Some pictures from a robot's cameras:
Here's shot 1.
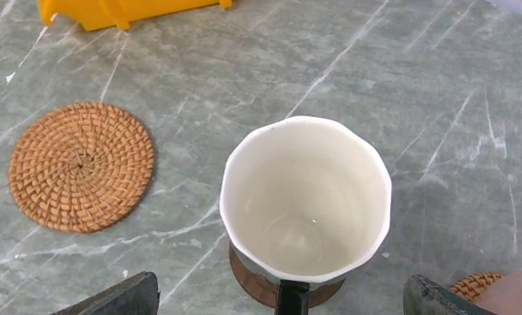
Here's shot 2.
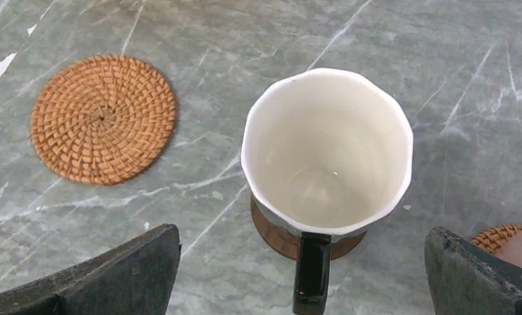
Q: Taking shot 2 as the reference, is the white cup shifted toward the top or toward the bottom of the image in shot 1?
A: Toward the bottom.
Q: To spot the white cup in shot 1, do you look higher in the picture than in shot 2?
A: No.
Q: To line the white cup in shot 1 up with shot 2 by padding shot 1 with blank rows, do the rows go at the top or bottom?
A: Bottom.
